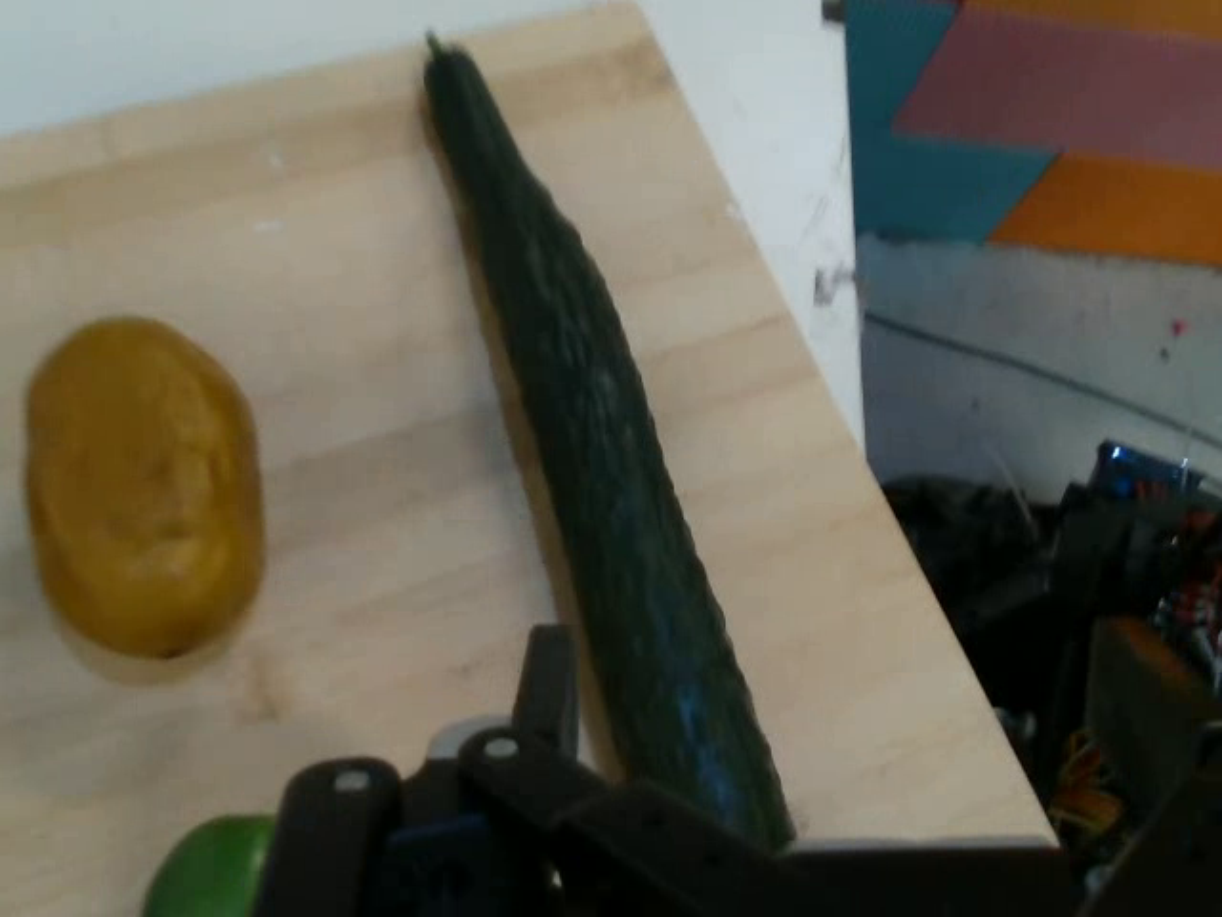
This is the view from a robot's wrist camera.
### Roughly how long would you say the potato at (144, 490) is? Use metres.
0.089 metres

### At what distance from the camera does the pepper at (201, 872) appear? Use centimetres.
25.4 centimetres

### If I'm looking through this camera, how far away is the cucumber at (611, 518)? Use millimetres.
317 millimetres

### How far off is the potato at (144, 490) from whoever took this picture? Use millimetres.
282 millimetres

